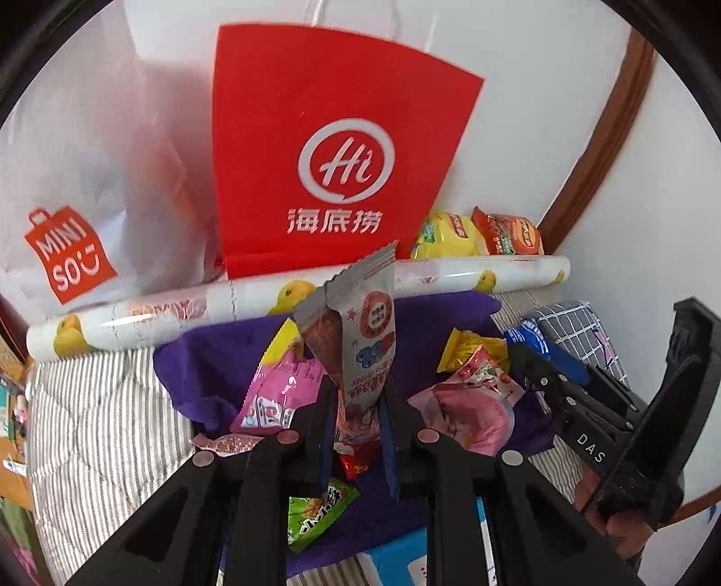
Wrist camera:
Measured from the camera, the closer of the point at 478,239 and the point at 230,372 is the point at 230,372.
Measured from the camera, the farther of the point at 471,210 and the point at 175,445 is the point at 471,210.
The point at 321,430 and the point at 478,239 are 17 inches apart.
Comparing the point at 321,430 and the point at 448,344, the more distant object is the point at 448,344.
Measured from the camera, the point at 586,312 is 16 inches away.
